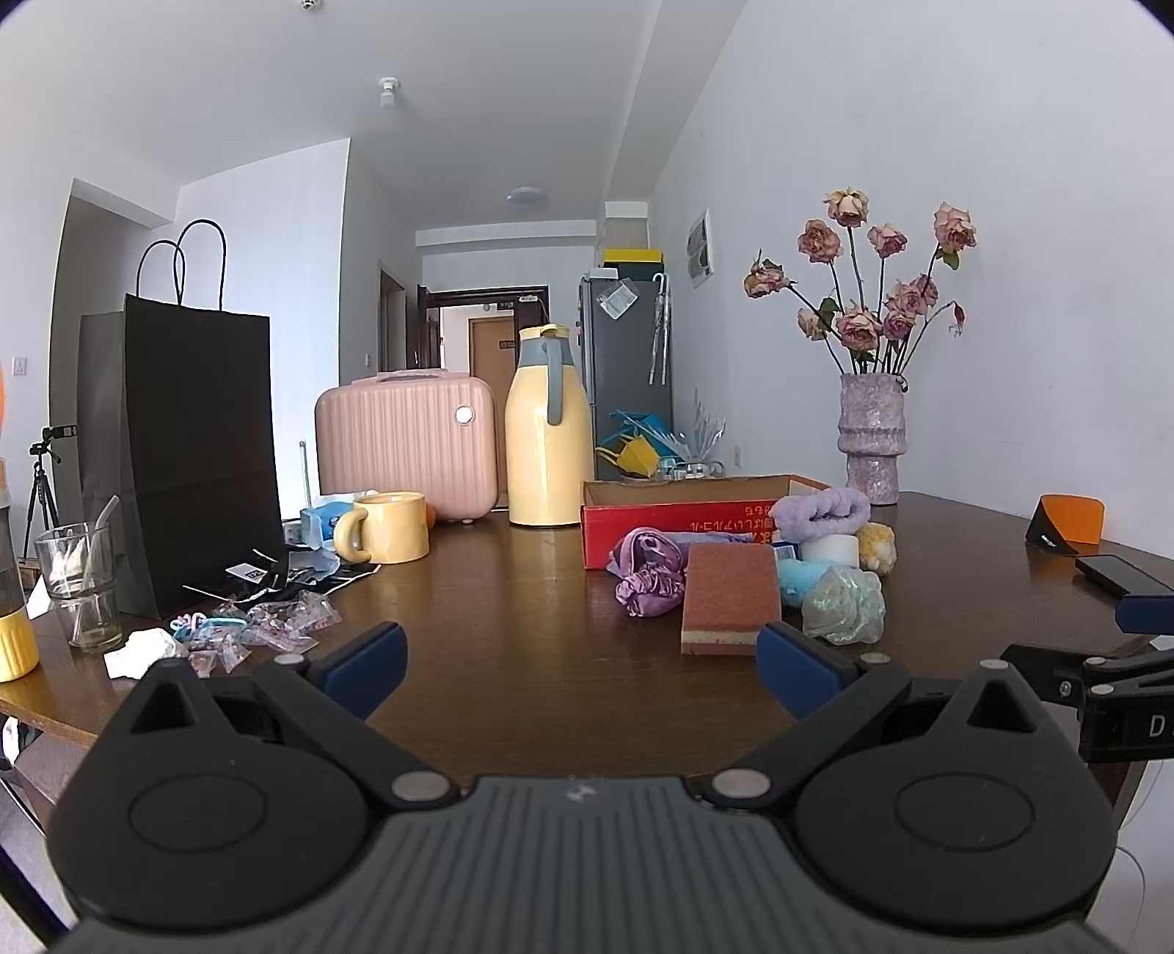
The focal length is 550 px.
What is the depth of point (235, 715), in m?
0.077
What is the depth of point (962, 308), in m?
0.830
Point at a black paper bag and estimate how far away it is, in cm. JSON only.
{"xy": [183, 456], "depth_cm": 46.5}
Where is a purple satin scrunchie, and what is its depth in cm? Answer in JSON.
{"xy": [646, 579], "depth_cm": 44.1}
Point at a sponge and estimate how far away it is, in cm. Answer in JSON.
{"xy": [728, 596], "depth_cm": 37.7}
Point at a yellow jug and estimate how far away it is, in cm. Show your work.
Position in the image: (549, 434)
Opposite edges: (502, 425), (592, 425)
Span in pixels = 592 - 502 = 90 px
True span ≈ 13.8 cm
Distance from the camera = focal length * true span / span in pixels = 550 * 13.8 / 90 = 84.3 cm
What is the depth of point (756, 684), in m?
0.320
